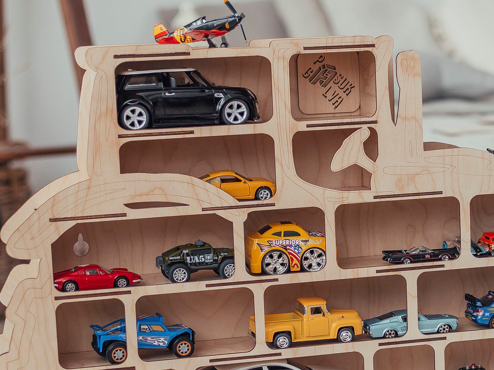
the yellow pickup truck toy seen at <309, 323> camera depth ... 44.8 in
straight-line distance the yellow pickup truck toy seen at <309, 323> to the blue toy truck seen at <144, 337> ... 5.5 in
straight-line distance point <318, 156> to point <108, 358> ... 10.0 in
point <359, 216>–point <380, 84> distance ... 5.1 in
